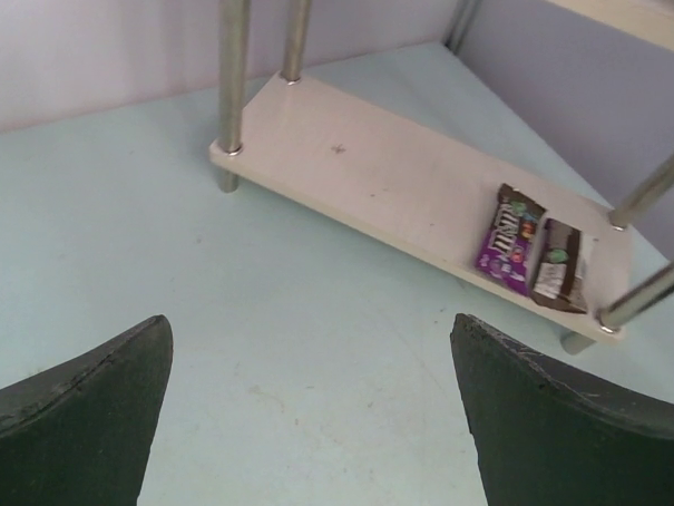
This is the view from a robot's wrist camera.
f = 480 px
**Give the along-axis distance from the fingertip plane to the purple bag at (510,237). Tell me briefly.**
About 0.282 metres along the axis.

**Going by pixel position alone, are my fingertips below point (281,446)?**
No.

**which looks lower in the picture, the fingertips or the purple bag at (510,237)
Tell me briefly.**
In the picture, the fingertips appear lower than the purple bag at (510,237).

